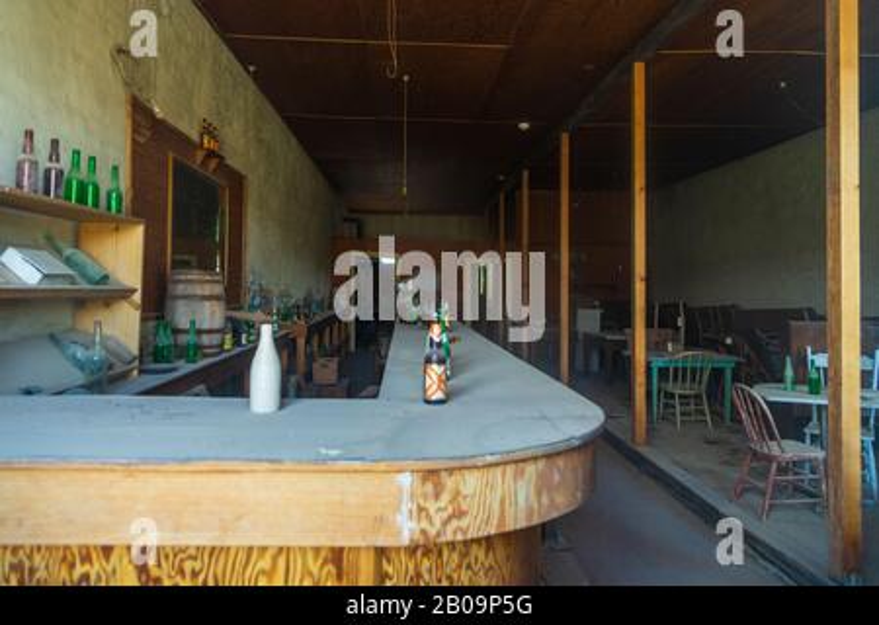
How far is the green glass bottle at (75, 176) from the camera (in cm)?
247.9
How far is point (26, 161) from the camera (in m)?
2.201
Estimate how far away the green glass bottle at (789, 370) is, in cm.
388.8
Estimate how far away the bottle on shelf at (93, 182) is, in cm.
259.9
